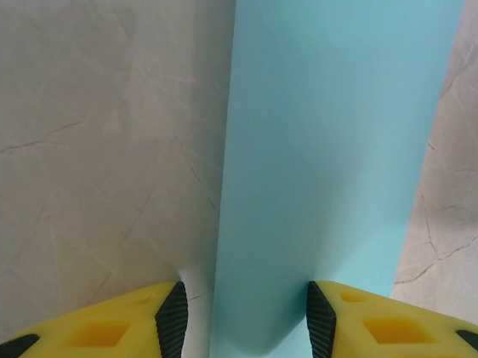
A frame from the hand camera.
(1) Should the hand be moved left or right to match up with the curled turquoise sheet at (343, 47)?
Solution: I'd say right.
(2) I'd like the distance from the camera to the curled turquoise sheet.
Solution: I'd say 0.091 m.
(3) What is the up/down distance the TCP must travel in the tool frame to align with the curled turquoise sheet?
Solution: Jog 0.063 m up.
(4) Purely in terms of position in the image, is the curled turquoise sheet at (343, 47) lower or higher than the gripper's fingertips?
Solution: The curled turquoise sheet at (343, 47) is higher in the image.
